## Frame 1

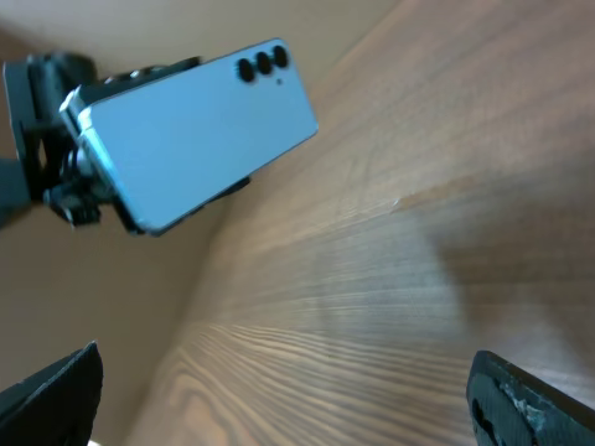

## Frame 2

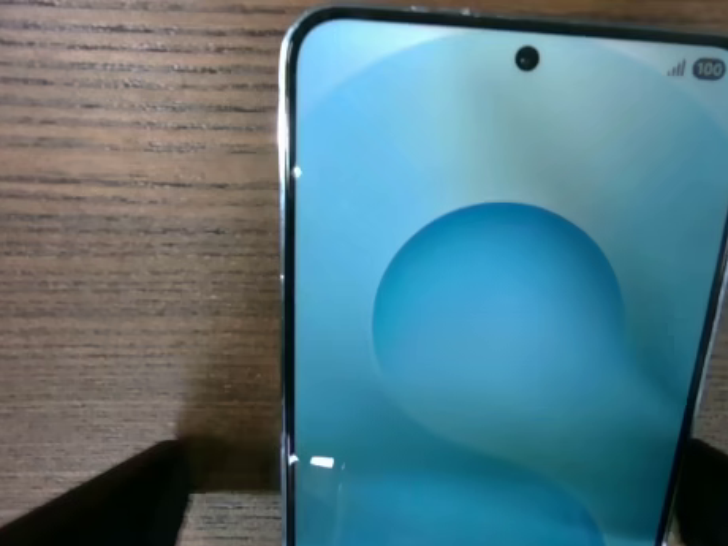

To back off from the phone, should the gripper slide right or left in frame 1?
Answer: Right.
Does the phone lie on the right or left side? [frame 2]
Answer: Right.
